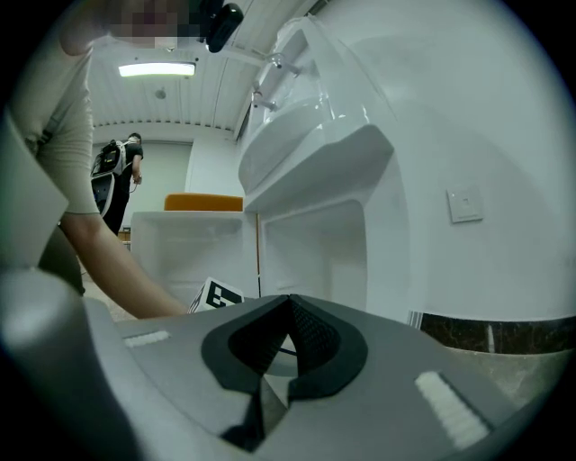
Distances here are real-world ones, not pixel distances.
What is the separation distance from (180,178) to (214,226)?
3231mm

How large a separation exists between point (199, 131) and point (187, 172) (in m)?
1.079

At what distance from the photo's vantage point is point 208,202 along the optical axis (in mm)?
561

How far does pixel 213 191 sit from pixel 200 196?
2.373 m

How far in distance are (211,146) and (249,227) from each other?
131.18 inches

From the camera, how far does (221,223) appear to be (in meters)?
0.313

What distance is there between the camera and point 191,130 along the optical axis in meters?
2.293

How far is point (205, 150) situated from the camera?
248.7cm

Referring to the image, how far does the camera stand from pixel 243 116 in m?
2.157

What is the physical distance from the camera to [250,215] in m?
0.327

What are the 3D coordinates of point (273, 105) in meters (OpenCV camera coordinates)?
(-0.041, -0.304, 0.268)

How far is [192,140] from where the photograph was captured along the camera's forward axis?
7.826ft

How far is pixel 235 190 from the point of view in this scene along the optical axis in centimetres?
272.6

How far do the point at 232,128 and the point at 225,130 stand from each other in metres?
0.188

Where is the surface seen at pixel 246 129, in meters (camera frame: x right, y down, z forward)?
(-0.927, -2.133, 2.467)

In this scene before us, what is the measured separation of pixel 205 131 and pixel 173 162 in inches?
39.91

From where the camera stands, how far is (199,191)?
2401 millimetres

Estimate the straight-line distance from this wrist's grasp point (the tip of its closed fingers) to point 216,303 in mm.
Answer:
103

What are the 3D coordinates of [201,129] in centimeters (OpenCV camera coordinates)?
(-203.0, -229.2, 239.4)
